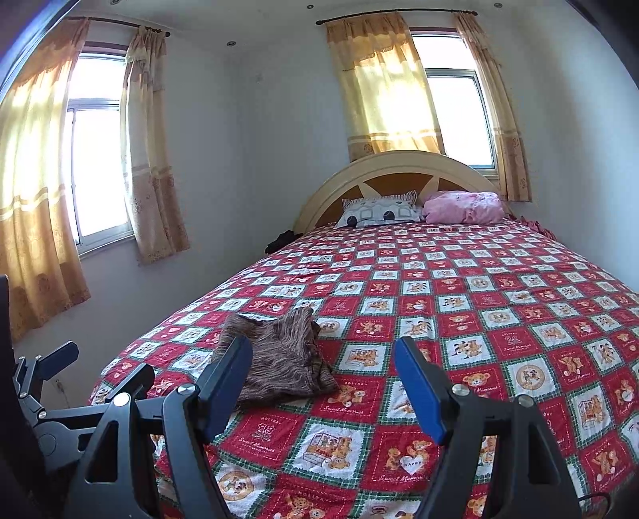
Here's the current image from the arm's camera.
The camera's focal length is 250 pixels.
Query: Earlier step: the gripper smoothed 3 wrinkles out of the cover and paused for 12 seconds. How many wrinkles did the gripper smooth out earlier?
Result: 3 wrinkles
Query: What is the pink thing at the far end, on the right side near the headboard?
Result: A pillow
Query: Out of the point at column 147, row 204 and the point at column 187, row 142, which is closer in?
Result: The point at column 147, row 204.
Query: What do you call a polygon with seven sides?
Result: A heptagon
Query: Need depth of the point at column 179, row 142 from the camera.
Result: 144 centimetres.
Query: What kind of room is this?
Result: A bedroom
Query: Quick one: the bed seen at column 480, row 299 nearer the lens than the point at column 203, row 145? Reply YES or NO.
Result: YES.
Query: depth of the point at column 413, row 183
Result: 175 centimetres.
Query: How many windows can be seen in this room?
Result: Two
